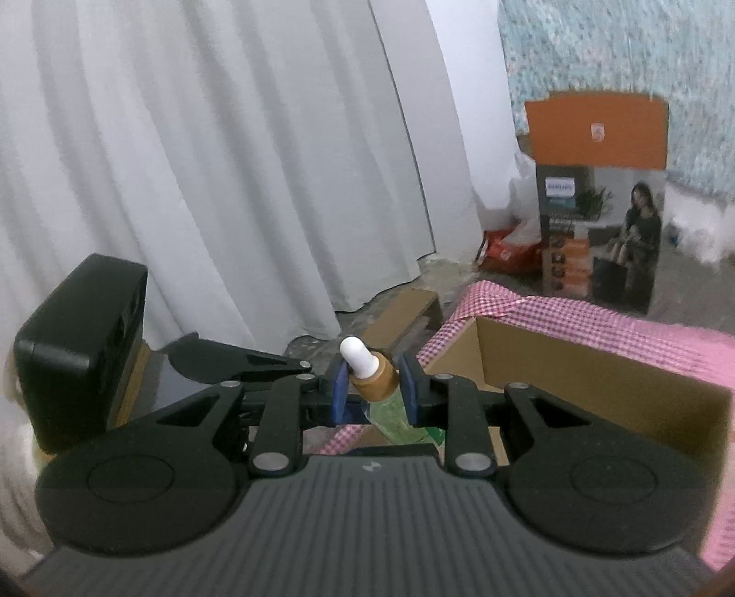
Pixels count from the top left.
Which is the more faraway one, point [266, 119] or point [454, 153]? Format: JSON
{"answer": "point [454, 153]"}

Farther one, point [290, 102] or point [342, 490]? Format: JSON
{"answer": "point [290, 102]"}

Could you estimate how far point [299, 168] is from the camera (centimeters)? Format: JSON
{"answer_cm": 114}

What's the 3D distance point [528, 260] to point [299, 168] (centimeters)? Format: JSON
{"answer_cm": 96}

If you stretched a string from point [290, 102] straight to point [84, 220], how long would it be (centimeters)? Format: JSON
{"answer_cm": 78}

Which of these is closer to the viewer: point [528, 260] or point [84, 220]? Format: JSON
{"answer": "point [84, 220]"}

